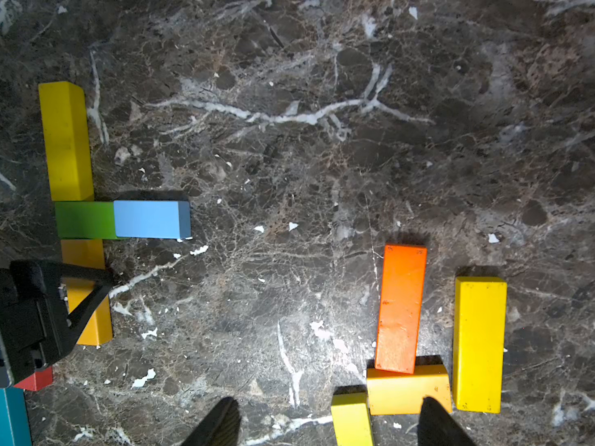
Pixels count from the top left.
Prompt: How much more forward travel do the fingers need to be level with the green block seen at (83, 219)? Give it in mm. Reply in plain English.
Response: The forward distance from the fingertips along the gripper's axis to the green block seen at (83, 219) is 157 millimeters.

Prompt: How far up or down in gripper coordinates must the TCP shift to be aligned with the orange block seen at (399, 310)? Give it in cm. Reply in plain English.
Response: In the end effector's frame, the vertical correction needed to align with the orange block seen at (399, 310) is 4.0 centimeters down.

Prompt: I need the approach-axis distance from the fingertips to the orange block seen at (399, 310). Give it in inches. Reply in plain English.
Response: To be level with the orange block seen at (399, 310), the gripper must still advance 3.9 inches.

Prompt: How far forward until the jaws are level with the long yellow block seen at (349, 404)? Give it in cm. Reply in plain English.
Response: The forward offset of the long yellow block seen at (349, 404) from the gripper's fingertips along the approach axis is 8.1 centimeters.

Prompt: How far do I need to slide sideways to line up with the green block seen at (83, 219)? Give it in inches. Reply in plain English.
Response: With respect to the gripper tips, the lateral displacement of the green block seen at (83, 219) is 8.3 inches left.

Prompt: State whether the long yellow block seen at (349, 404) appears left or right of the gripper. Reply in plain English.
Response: Horizontally, the long yellow block seen at (349, 404) is offset from the gripper to the right.

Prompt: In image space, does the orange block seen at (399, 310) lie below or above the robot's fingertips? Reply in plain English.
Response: In the photo, the orange block seen at (399, 310) is above the robot's fingertips.

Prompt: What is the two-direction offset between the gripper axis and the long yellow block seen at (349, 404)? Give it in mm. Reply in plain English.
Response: Aligning the claw with the long yellow block seen at (349, 404) in gripper coordinates takes 18 millimeters right and 111 millimeters down.

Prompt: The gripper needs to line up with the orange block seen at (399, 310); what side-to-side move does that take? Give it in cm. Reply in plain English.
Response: To be in line with the orange block seen at (399, 310), the fingertips should slide 5.2 centimeters right.

